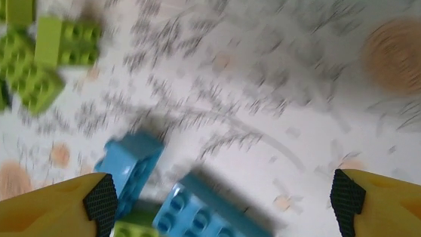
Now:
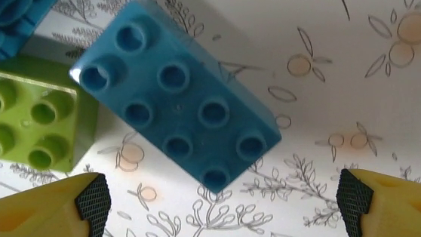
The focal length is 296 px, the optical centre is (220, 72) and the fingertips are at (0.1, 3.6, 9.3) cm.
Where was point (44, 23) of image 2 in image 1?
[142, 192]
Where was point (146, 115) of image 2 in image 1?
out of view
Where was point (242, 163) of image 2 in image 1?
out of view
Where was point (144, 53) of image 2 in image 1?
[183, 211]
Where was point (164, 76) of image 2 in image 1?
[194, 222]
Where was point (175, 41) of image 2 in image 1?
[198, 203]
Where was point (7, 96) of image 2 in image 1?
[126, 236]
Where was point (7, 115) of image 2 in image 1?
out of view
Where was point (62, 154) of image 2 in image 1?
out of view
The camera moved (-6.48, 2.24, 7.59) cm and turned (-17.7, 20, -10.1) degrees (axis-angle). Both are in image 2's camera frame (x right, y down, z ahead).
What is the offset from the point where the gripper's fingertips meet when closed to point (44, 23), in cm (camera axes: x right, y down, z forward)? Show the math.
Match in image 1: (142, 192)
Lens distortion: small
Without the rotation = (142, 192) rotated by (17.7, -20, 10.1) degrees = (10, 80)
Shift in y = 80 − 23 = 57 px
Pixels from centre = 80 − 72 = 8 px
Depth = (focal length × move down − pixels from centre × move ahead) ÷ shift = (296 × 2.24 − 8 × 7.59) ÷ 57 = (663.04 − 60.72) ÷ 57 = 602.32 ÷ 57 = 10.6 cm
Right of the camera = (x − centre x) × depth ÷ focal length = (44 − 220) × 10.6 ÷ 296 = -6.3 cm
Down from the camera = (y − centre y) × depth ÷ focal length = (23 − 72) × 10.6 ÷ 296 = -1.8 cm
From the fingertips = (right, down, depth) − fingertips = (-6.3, -1.8, 10.6) − (0.1, 3.6, 9.3) = (-6.4, -5.4, 1.3) cm
Between the fingers? no
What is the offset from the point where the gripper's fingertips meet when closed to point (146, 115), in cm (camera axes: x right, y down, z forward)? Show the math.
Match in image 1: out of view, so can't triangulate
Depth ≈ 9.0 cm
Right of the camera = (x − centre x) × depth ÷ focal length = (146 − 220) × 9.0 ÷ 296 = -2.2 cm
Down from the camera = (y − centre y) × depth ÷ focal length = (115 − 72) × 9.0 ÷ 296 = 1.3 cm
From the fingertips = (right, down, depth) − fingertips = (-2.2, 1.3, 9.0) − (0.1, 3.6, 9.3) = (-2.3, -2.3, -0.3) cm
Between the fingers? no
